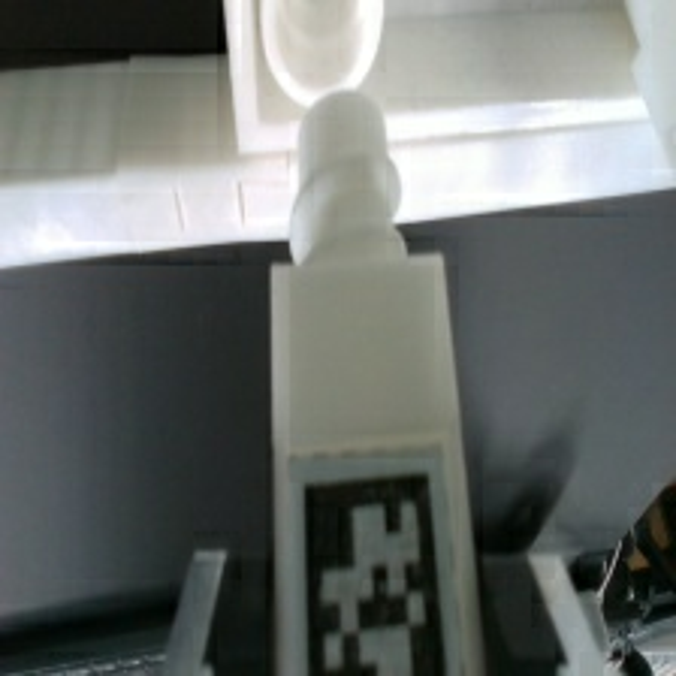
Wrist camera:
Query: Quick one: pixel (128,366) or pixel (182,511), which is farther out from the camera? Tell me briefly.
Result: Pixel (182,511) is the farther one.
Query: What's the depth of pixel (179,140) in this frame? Give it in inches. Tell me briefly.
Result: It's about 5.9 inches away.
Query: Pixel (113,556) further away than pixel (182,161)?
Result: yes
